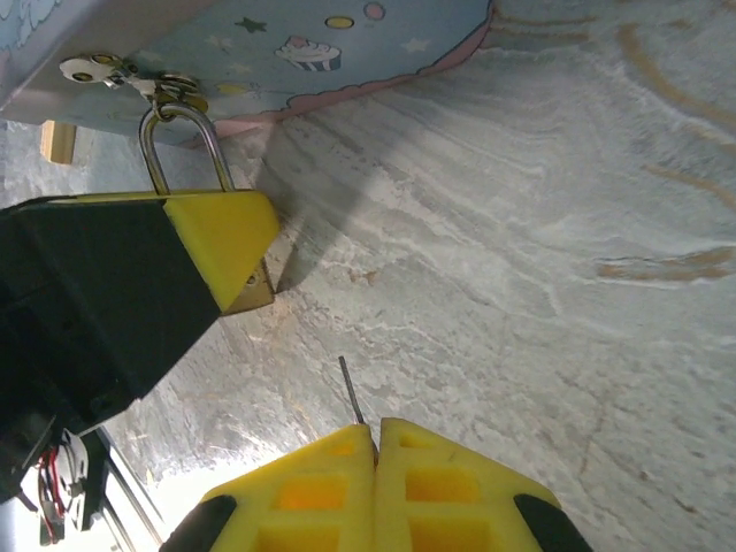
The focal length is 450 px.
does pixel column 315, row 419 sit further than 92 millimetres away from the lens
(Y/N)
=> Y
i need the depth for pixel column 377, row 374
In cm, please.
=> Around 13.8 centimetres
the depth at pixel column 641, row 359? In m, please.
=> Around 0.090 metres
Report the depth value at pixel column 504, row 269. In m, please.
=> Around 0.110 metres
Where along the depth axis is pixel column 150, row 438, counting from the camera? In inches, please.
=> Around 9.9 inches
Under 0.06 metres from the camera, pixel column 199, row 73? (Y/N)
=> N
